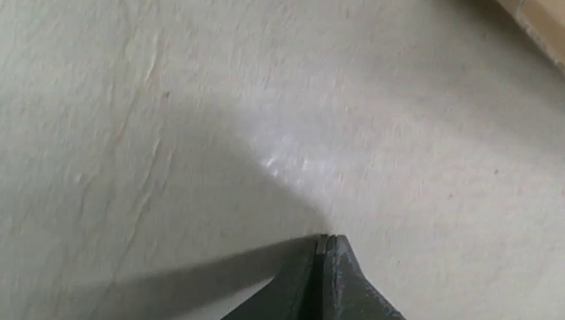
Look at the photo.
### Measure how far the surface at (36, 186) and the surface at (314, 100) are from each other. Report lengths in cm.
6.7 centimetres

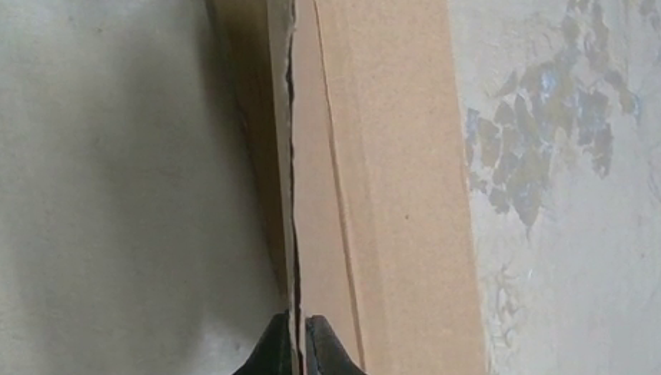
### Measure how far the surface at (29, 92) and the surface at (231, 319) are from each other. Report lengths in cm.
13.2 centimetres

